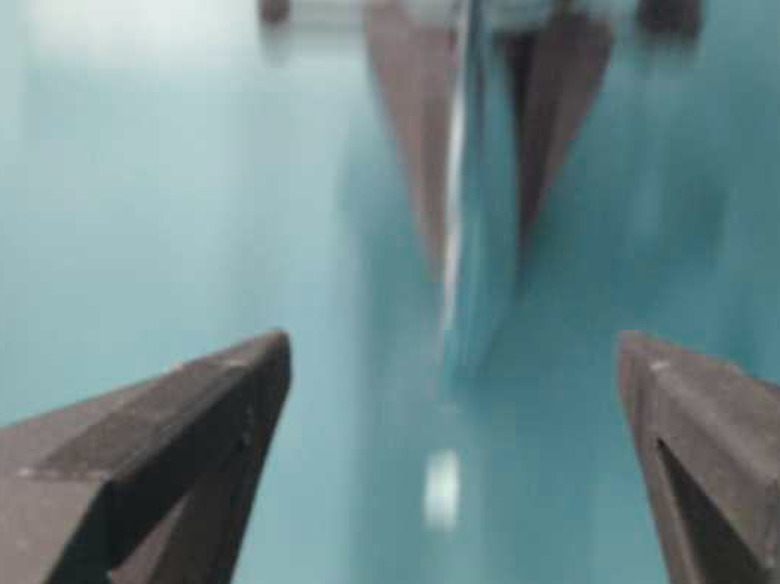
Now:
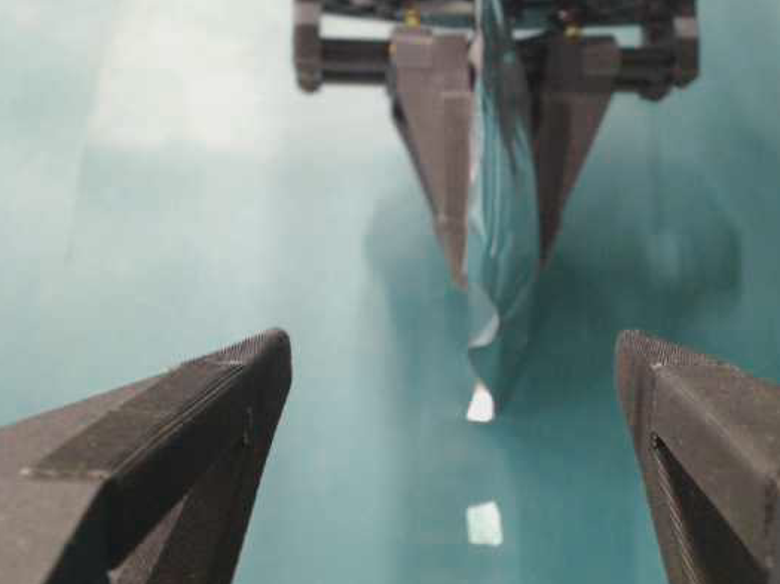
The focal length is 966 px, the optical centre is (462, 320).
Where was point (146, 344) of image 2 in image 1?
[109, 299]
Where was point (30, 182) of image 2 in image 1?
out of view
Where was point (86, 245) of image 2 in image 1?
[41, 189]
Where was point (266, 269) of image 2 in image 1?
[232, 219]
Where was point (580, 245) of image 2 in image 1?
[560, 199]
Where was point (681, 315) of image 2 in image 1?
[660, 278]
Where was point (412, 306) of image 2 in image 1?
[385, 263]
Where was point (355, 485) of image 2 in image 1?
[327, 450]
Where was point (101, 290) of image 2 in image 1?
[59, 239]
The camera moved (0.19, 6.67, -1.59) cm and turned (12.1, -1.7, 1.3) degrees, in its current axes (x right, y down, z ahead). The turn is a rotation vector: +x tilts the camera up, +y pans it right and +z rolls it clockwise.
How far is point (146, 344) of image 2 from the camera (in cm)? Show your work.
In image 1: (109, 299)
Lens distortion: small
Without the rotation = (109, 299) rotated by (-12.1, 1.7, -1.3) degrees = (137, 512)
Shift in y = 512 − 344 = 168 px
Pixels from centre = 512 − 320 = 192 px
Depth = (focal length × move down − pixels from centre × move ahead) ÷ shift = (966 × 6.67 − 192 × (-1.59)) ÷ 168 = (6443.22 − (-305.28)) ÷ 168 = 6748.5 ÷ 168 = 40.2 cm
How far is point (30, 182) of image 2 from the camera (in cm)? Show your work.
In image 1: out of view, so can't triangulate
Depth ≈ 43.1 cm
